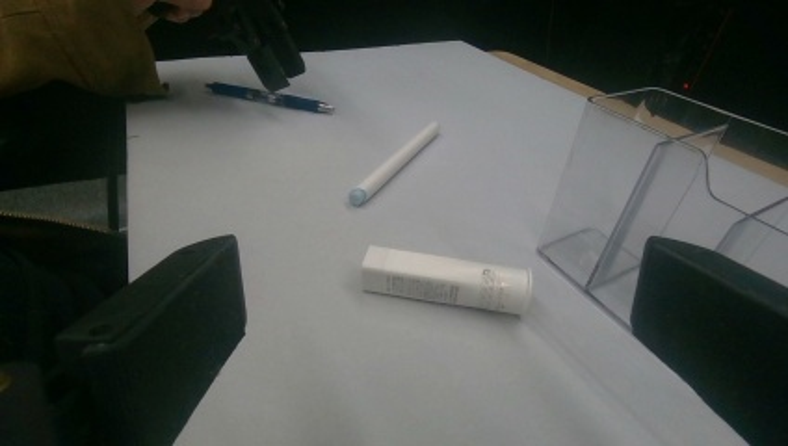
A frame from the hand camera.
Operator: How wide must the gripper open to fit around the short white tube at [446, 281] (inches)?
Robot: It's about 0.9 inches across.
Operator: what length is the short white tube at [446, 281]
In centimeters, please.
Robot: About 8.6 centimeters, I think.
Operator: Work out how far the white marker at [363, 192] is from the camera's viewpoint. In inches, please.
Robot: The camera is 11.3 inches from the white marker at [363, 192].
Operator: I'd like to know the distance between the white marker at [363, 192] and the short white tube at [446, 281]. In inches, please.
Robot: I get 4.1 inches.
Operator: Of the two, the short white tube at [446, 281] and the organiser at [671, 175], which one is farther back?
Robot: The short white tube.
